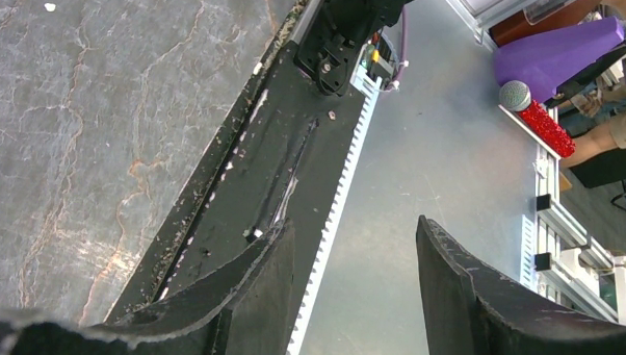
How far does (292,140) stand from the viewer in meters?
0.453

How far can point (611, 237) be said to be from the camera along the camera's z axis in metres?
3.125

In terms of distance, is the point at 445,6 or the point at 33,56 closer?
the point at 33,56

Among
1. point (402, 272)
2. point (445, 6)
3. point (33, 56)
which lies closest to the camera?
point (33, 56)

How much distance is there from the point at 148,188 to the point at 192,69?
0.118 metres

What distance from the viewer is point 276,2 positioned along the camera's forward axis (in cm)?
49.6

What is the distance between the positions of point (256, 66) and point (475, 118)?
1.302 feet

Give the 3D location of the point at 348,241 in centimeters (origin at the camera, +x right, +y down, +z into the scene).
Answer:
(3.7, 6.4, 45.8)

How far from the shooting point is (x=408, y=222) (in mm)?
522

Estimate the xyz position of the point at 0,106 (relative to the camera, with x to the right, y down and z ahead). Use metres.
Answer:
(-0.201, -0.046, 0.313)

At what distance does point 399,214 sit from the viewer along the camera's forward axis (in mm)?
518

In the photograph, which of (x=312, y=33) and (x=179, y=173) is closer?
(x=179, y=173)

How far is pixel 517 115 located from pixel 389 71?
0.327 meters

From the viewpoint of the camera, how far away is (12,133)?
0.313 meters

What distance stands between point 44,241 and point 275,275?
25.2 cm

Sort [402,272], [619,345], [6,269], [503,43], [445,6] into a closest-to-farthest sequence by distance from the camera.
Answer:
1. [619,345]
2. [6,269]
3. [402,272]
4. [445,6]
5. [503,43]

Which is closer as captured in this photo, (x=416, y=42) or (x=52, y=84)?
(x=52, y=84)

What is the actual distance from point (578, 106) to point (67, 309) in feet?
5.745

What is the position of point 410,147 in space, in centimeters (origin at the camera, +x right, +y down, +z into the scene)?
(12.5, -3.9, 56.6)

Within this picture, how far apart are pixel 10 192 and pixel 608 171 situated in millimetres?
3461

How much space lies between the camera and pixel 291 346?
1.270ft

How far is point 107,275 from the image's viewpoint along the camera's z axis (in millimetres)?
322

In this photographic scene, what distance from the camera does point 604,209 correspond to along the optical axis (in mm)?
3212
